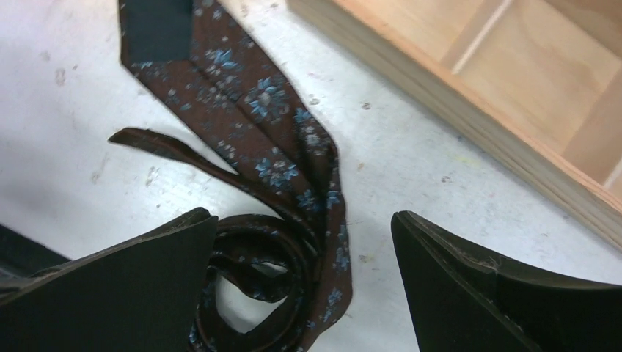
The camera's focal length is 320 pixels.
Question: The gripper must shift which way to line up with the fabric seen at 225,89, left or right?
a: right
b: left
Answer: b

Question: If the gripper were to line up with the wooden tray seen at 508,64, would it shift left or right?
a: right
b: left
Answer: a

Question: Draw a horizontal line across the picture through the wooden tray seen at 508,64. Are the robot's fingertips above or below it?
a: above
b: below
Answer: b

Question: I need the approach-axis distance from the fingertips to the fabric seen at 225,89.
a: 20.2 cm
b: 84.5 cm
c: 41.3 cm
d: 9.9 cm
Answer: d

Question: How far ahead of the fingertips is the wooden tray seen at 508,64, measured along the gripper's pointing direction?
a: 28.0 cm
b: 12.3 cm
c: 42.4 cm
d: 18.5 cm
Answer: b

